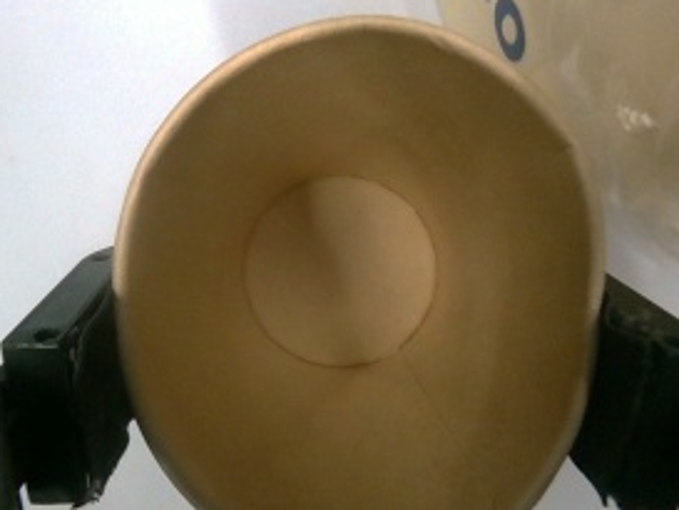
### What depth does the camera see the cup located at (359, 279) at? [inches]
6.0 inches.

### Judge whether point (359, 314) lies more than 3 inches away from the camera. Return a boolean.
True

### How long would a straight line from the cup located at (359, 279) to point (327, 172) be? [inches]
1.3 inches.

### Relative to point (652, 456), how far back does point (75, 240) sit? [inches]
3.9 inches.

